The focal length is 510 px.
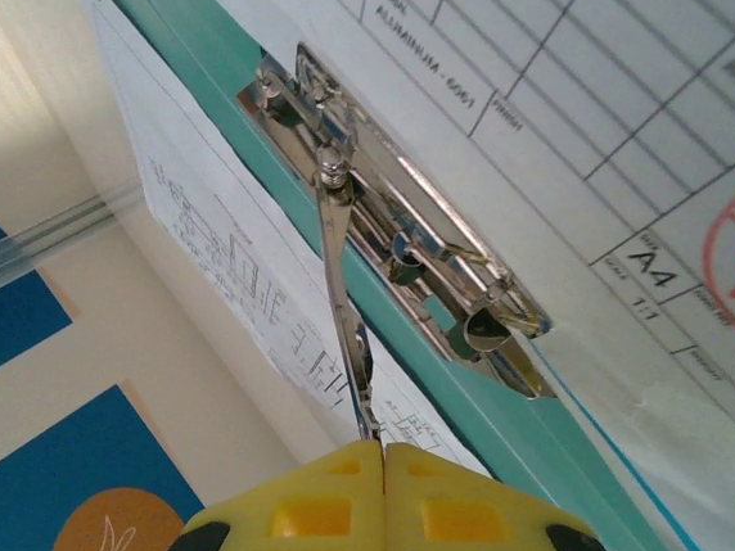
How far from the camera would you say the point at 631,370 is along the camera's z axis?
0.249 feet

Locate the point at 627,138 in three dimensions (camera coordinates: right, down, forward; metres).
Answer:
(0.029, -0.016, 0.056)

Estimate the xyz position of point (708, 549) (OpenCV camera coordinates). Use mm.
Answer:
(60, 48, 86)

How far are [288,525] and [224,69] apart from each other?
0.116 metres

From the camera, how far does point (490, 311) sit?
0.100m

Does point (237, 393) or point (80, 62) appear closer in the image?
point (80, 62)

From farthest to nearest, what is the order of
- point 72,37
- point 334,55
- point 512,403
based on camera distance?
point 72,37 > point 512,403 > point 334,55

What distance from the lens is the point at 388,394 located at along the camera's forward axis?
0.178 metres

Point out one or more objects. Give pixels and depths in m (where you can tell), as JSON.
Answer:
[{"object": "thin metal lever", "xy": [342, 314]}, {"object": "shiny clip", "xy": [396, 256], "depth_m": 0.118}]

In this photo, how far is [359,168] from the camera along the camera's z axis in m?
0.110

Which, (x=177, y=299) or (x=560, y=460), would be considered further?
(x=177, y=299)

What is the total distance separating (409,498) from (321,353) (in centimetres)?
16.4

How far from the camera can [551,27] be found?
2.23 inches

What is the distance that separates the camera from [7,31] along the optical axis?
0.469 metres

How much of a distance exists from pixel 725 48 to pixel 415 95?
45mm

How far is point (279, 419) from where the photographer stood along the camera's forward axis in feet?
1.799

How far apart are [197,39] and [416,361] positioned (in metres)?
0.109

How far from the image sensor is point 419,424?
0.562 ft
